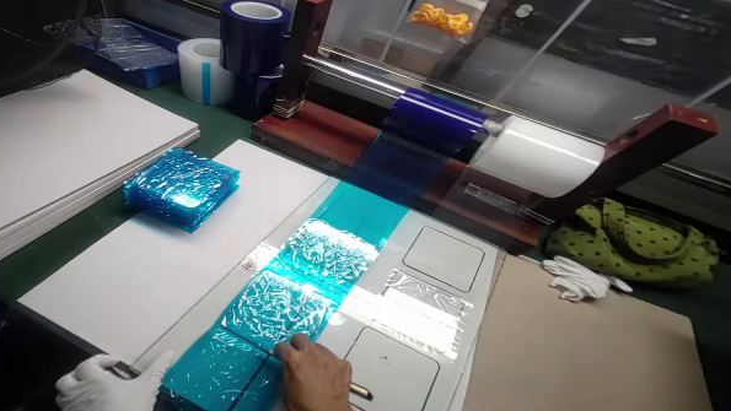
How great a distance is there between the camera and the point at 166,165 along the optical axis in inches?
21.65

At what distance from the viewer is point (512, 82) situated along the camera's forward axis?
66.8cm

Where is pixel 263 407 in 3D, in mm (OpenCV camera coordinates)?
(-121, 306, 443)

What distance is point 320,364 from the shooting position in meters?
0.401

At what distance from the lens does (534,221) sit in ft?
2.406

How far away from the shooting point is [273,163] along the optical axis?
27.43 inches

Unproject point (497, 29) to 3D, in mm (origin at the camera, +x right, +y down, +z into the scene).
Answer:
(191, -350, 593)

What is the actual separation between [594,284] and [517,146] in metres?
0.339

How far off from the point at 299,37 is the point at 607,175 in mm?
514

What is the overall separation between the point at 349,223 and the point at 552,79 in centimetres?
44.1

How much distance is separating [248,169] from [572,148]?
502 mm

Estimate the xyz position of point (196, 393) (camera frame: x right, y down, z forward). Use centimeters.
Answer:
(-19.4, 28.2, 42.2)

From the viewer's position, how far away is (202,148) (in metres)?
0.680

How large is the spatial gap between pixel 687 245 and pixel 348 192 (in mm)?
598

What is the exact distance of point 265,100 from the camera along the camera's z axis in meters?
0.730

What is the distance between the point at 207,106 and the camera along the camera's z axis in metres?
0.755

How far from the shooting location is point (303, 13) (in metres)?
0.513

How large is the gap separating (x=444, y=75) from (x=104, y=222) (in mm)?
665
